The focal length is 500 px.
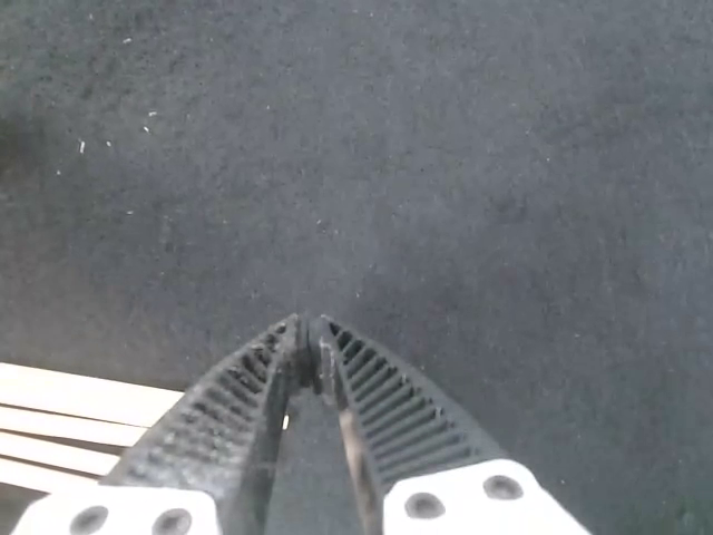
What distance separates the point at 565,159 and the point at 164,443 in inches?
5.88

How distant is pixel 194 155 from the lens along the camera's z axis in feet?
0.566

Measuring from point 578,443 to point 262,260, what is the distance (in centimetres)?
11.3

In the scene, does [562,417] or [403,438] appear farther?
[562,417]

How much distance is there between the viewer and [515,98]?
175mm

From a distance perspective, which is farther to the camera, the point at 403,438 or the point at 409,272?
the point at 409,272

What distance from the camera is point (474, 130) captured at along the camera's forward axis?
0.568ft

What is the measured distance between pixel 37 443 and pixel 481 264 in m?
0.150

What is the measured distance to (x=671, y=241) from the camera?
0.166 metres

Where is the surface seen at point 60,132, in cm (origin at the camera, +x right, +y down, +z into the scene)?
(-9.9, -4.4, 17.5)

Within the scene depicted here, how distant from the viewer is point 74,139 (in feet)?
0.571

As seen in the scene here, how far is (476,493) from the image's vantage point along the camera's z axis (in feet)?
0.247

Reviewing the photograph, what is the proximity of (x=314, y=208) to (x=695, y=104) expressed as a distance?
13.6 cm

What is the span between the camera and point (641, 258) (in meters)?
0.165

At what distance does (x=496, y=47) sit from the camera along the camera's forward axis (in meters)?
0.179

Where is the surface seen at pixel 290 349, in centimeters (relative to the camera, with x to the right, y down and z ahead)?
(-1.4, 2.0, 11.5)

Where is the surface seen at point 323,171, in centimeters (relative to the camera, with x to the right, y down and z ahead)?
(-0.9, -3.0, 17.1)

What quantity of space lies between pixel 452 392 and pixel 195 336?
0.083m

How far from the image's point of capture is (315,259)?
165 millimetres

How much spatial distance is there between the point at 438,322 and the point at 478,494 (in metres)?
0.088
